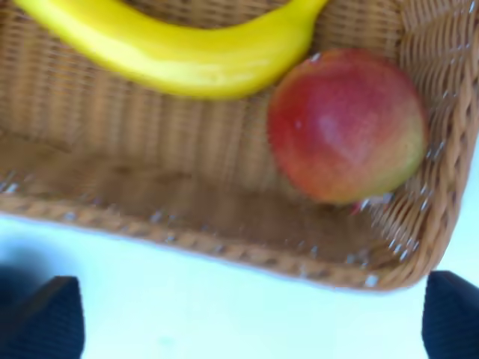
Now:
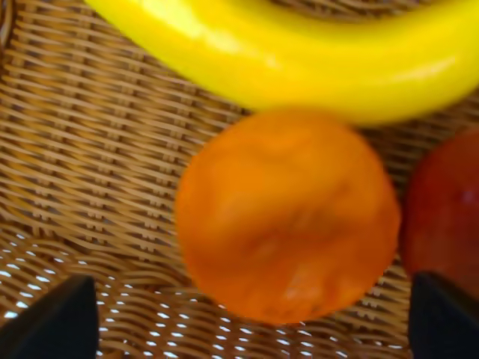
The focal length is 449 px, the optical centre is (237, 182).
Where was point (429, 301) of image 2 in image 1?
on the gripper
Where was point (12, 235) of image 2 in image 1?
[8, 138]
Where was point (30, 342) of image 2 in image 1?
on the gripper
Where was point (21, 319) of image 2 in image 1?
on the gripper
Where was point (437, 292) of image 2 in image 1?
on the gripper
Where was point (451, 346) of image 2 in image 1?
on the gripper
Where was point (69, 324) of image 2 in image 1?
on the gripper
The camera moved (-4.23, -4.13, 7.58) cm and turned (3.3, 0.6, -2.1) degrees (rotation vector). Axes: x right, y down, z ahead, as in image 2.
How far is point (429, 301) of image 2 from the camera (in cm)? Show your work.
Same point in image 1: it moves with the camera, so can't triangulate
Estimated depth ≈ 11.4 cm
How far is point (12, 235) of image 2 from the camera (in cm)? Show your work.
Same point in image 1: (8, 138)
Lens distortion: small
Without the rotation = (8, 138) rotated by (-3.3, -0.6, 2.1) degrees = (4, 155)
Parallax in y = 155 - 235 = -80 px
Pixels from centre = 155 - 182 = -27 px
Depth = (focal length · move down - pixels from centre · move ahead) / parallax = (449 · (-4.13) - (-27) · 7.58) / (-80) = (-1854.37 - (-204.66)) / (-80) = -1649.71 / (-80) = 20.6 cm
